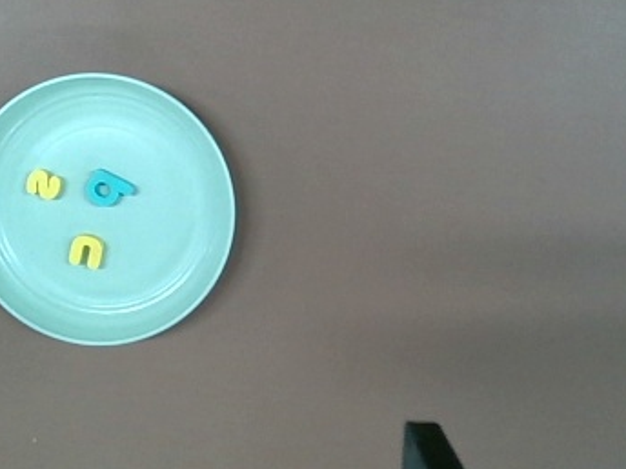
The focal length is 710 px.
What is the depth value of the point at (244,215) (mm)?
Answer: 530 millimetres.
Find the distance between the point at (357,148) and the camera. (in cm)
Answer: 52.7 centimetres.
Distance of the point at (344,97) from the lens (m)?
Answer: 0.519 metres.
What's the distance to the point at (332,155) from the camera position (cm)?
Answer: 52.6 centimetres.
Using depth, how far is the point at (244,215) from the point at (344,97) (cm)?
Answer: 11.5 centimetres.
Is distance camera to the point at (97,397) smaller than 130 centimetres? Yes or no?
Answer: Yes.
